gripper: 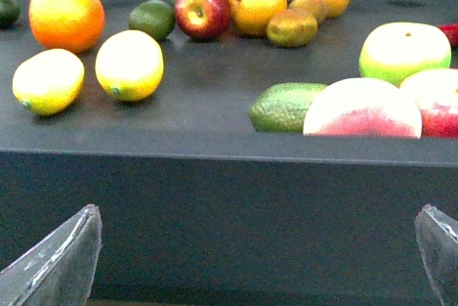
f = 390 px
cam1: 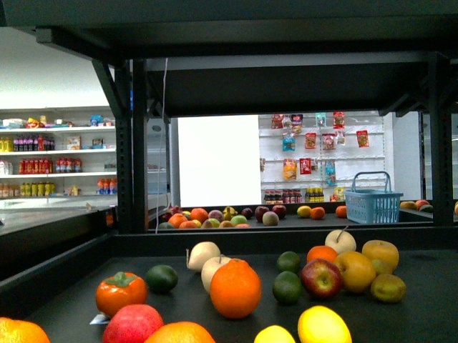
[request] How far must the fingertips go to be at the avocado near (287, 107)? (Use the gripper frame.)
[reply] 21.3 cm
